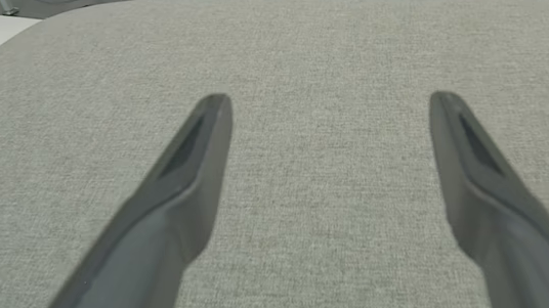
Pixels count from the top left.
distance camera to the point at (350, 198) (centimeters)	24.8
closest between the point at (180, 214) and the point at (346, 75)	point at (180, 214)
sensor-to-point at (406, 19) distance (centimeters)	37.0
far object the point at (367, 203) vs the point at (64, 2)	point at (64, 2)
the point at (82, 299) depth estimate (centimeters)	6.6
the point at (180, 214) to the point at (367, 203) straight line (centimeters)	17.5
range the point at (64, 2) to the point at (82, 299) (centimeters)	148.7
